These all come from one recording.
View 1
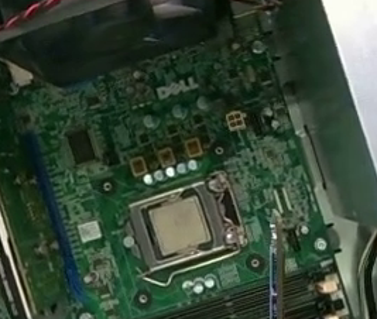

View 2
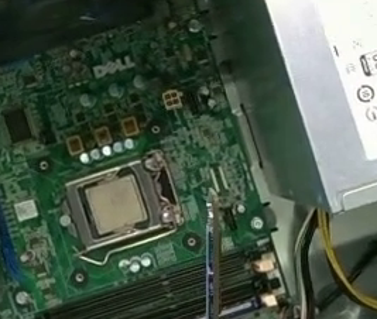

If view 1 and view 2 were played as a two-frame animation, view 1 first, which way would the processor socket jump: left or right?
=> left
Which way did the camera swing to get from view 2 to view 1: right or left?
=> left
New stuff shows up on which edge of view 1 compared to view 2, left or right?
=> left
